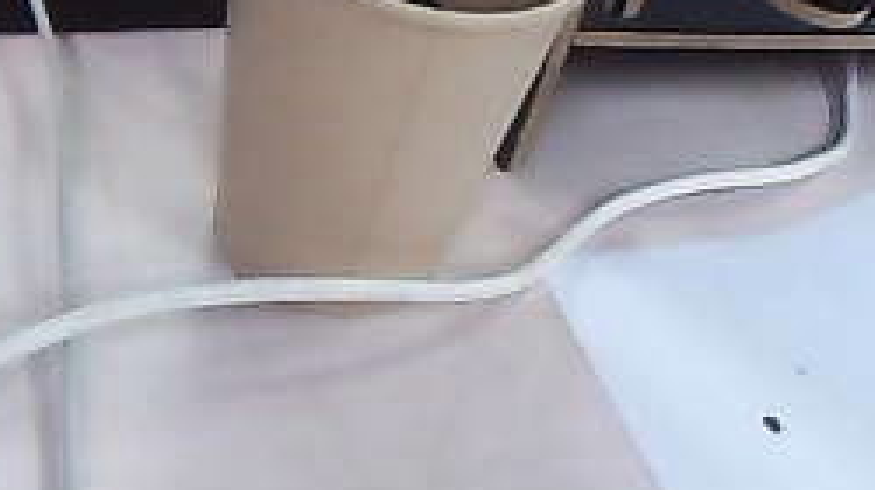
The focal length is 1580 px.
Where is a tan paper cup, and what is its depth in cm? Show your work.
Position in the image: (369, 106)
Opposite edges: (229, 57), (540, 65)
Size in the image = √((540 - 229)² + (65 - 57)²) = 311 px
Physical size ≈ 6.2 cm
Depth = focal length · physical size / size in the image = 1580 · 6.2 / 311 = 31.5 cm
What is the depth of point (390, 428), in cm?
34.1
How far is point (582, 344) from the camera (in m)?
0.379
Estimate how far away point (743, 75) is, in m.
0.481
